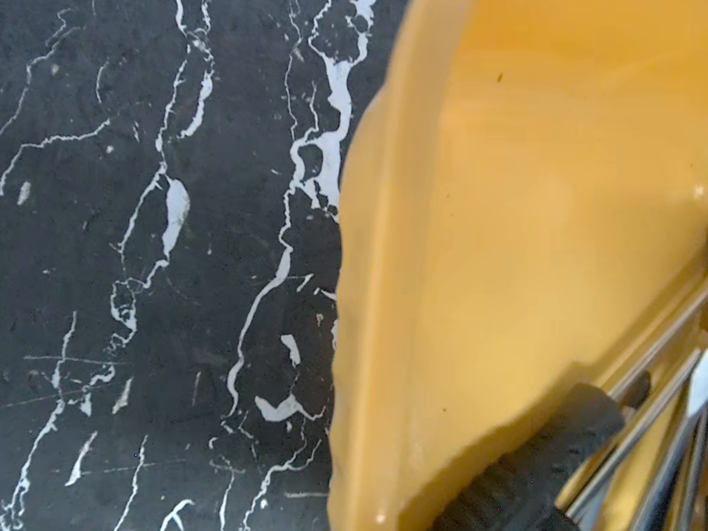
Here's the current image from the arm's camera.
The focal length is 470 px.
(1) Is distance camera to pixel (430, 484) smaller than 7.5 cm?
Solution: no
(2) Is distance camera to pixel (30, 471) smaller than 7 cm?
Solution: no
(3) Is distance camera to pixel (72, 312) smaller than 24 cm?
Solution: yes
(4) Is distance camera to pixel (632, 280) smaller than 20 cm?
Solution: yes
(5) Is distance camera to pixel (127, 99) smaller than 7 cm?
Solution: no
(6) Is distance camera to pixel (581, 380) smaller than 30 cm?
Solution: yes
